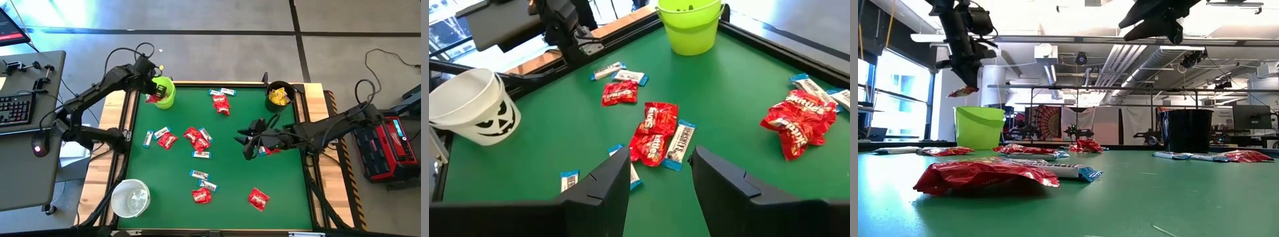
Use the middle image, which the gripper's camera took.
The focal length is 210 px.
**In gripper-forward terms, how far away is the white bucket at pixel x=468, y=104 from the tips?
Options: 274 millimetres | 133 millimetres | 565 millimetres**
274 millimetres

**Camera view: the white bucket at pixel x=468, y=104 left or right of the gripper?
Options: right | left**
left

